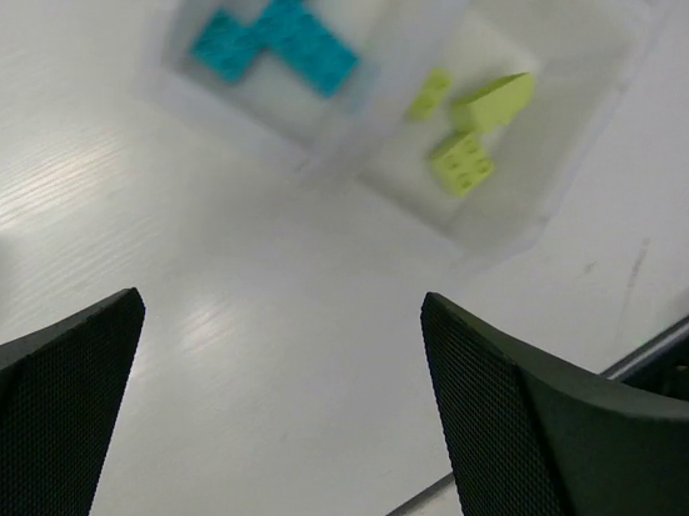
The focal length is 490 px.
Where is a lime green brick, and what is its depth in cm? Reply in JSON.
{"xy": [460, 161], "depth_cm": 32.6}
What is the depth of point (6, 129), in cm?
29.3
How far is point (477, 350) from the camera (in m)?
0.10
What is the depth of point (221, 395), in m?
0.35
